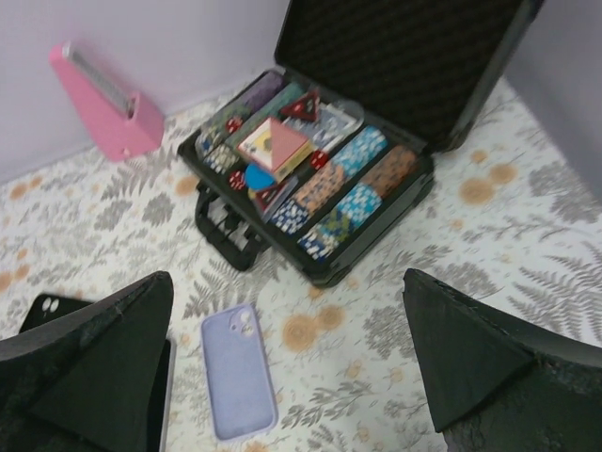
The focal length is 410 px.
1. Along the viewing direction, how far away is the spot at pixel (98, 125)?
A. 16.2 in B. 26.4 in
B
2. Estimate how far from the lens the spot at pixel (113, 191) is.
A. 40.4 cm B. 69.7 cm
B
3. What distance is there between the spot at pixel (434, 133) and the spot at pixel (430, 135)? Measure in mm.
5 mm
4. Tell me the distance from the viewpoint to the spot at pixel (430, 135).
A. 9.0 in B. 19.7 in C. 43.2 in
B
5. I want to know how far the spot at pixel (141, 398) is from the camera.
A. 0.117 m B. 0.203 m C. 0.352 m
A
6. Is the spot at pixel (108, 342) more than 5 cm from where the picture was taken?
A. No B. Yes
B
